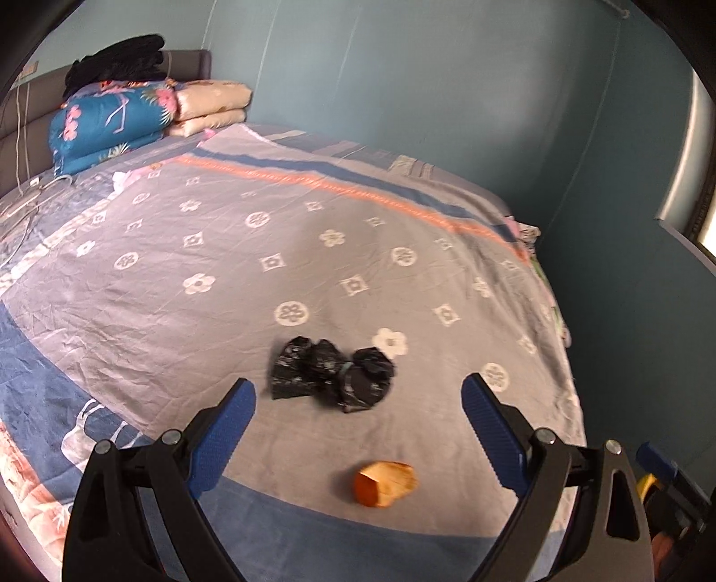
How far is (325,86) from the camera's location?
1.26m

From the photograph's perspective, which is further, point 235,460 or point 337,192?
point 337,192

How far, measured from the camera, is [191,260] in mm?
374

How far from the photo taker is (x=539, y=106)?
0.94 m

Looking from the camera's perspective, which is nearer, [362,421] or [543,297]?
[362,421]

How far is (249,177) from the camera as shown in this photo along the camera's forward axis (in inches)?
23.85

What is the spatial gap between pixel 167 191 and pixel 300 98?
1340 millimetres

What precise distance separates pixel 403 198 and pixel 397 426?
1.889 feet

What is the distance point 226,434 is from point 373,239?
459 mm

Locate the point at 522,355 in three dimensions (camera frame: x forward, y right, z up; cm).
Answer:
(38.4, 26.5, -8.2)

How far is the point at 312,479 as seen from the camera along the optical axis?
208 millimetres

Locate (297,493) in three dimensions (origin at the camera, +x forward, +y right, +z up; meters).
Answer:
(0.194, -0.053, -0.164)

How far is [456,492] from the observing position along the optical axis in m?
0.22

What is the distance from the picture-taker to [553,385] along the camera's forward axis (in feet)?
1.14

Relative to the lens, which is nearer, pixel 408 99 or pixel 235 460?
pixel 235 460

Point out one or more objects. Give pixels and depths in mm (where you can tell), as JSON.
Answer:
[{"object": "grey flower-patterned cover", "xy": [188, 251], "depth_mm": 386}, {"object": "small orange-brown peel-like scrap", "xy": [386, 484]}, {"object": "crumpled black plastic bag", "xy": [334, 374], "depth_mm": 271}]

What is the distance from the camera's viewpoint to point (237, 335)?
30.6 centimetres

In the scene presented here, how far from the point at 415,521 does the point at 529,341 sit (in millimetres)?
357
